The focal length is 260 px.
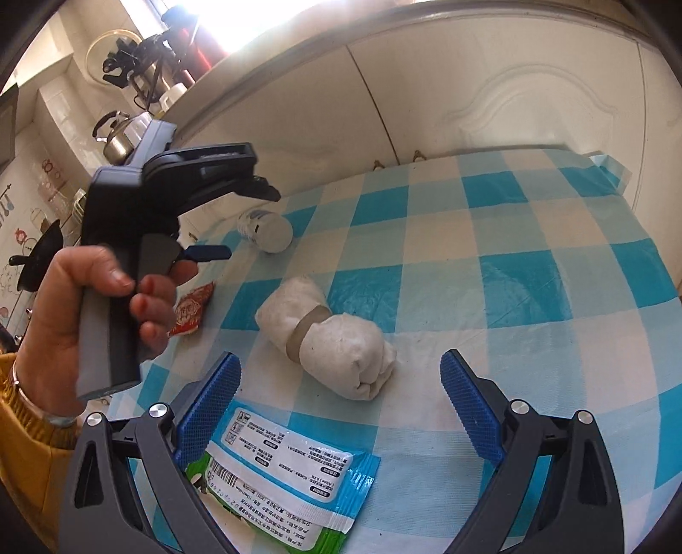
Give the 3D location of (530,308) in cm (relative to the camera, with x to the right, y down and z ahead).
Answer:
(10.9, 1.5, 12.4)

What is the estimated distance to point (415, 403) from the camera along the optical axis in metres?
0.121

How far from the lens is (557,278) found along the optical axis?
0.124 m

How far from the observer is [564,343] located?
100mm

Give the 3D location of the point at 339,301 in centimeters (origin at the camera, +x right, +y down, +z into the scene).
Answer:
(-0.2, 1.3, 19.0)

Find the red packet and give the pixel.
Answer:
(189, 309)

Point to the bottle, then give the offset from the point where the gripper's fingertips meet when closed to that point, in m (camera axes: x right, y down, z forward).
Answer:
(266,230), offset (-0.075, -0.087, 0.114)

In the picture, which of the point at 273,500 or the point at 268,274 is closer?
the point at 273,500

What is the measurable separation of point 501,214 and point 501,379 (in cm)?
13.2

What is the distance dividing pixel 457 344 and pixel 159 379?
0.286 m

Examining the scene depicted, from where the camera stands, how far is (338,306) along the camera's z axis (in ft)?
0.615

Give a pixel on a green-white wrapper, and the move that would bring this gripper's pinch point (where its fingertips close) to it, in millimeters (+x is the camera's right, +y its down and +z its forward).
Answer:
[277, 473], offset (-36, 65, -20)

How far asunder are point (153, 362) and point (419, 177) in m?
0.373

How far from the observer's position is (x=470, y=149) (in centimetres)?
26.0

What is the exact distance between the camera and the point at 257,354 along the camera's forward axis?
7.43 inches

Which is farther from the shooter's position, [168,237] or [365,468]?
[168,237]

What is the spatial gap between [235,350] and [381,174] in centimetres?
24.4

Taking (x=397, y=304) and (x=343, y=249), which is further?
(x=343, y=249)

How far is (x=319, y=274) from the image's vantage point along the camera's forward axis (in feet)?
0.720

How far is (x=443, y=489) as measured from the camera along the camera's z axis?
8.6cm
